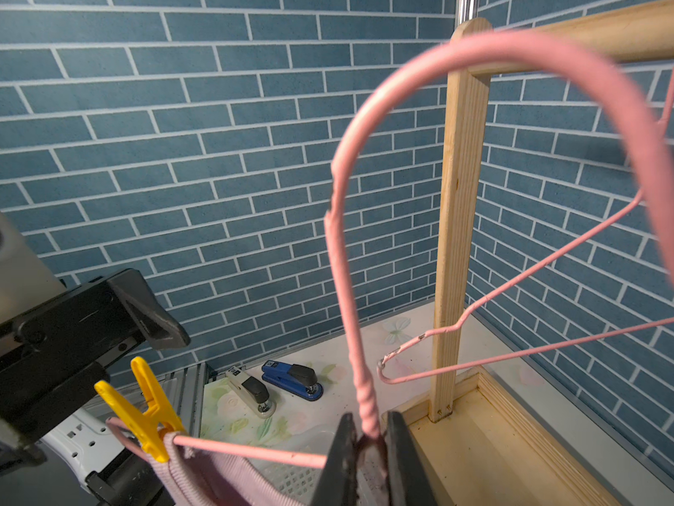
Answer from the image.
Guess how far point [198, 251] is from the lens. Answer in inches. 25.4 inches.
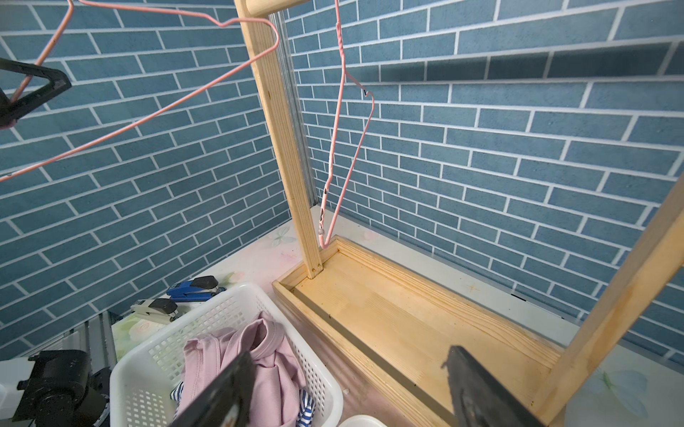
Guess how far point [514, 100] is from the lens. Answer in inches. 17.6 inches.
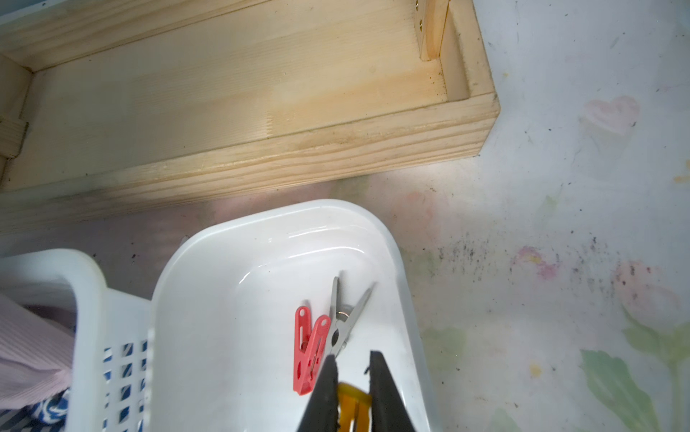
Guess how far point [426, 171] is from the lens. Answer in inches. 8.3 inches.
